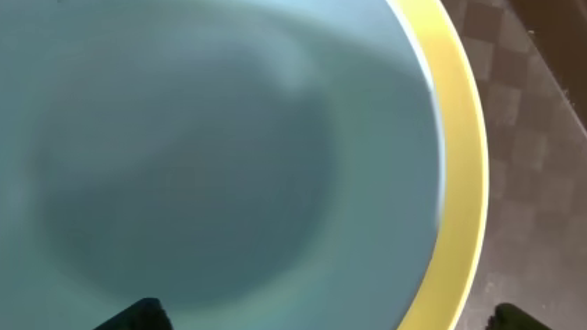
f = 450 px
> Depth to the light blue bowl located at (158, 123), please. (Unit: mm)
140
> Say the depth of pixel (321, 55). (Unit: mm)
141
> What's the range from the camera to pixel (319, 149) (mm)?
143
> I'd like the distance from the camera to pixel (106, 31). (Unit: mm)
139
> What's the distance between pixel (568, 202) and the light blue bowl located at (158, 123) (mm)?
137
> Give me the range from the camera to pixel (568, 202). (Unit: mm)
148
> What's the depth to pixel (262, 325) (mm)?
141
